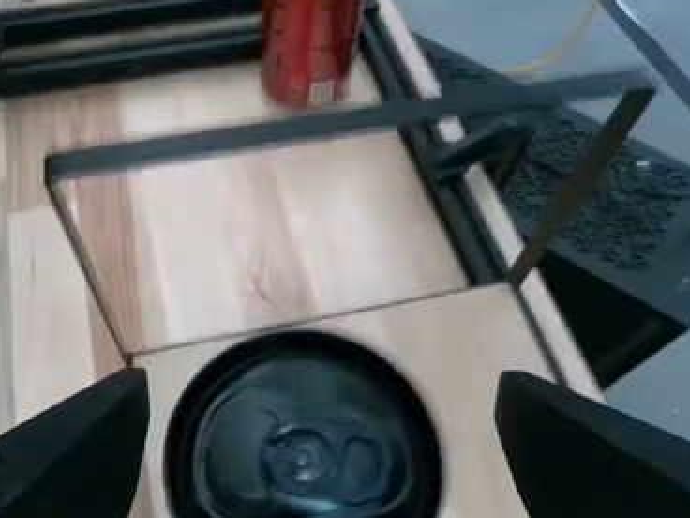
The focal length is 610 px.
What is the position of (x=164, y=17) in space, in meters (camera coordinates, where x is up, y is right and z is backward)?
(0.186, -0.141, -0.466)

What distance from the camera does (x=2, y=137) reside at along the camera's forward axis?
398 mm

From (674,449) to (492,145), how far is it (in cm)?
35.0

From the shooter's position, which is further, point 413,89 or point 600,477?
point 413,89

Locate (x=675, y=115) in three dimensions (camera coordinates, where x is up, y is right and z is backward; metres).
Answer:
(0.391, 0.901, -1.814)

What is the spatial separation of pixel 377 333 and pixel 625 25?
203.7 centimetres

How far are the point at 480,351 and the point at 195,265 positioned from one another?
0.173 metres

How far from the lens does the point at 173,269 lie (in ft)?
1.188

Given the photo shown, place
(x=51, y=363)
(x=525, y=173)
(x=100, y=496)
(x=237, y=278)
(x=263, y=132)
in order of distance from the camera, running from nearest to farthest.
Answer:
(x=100, y=496), (x=263, y=132), (x=51, y=363), (x=237, y=278), (x=525, y=173)

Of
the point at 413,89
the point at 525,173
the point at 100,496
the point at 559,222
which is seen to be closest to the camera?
the point at 100,496

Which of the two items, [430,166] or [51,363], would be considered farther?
[430,166]

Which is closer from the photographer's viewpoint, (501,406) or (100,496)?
(100,496)

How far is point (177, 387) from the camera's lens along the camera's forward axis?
0.274 metres

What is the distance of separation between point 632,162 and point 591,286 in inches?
7.02

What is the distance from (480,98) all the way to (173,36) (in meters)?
0.325

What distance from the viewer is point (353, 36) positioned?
0.408m

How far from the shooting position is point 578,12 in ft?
6.624

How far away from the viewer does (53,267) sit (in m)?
0.351

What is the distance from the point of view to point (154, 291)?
0.352 m

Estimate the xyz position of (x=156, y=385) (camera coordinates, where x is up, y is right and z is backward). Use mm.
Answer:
(-59, -88, -274)

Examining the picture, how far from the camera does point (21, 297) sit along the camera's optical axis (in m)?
0.338

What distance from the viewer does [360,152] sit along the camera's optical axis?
16.98 inches

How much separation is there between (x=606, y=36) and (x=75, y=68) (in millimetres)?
1896
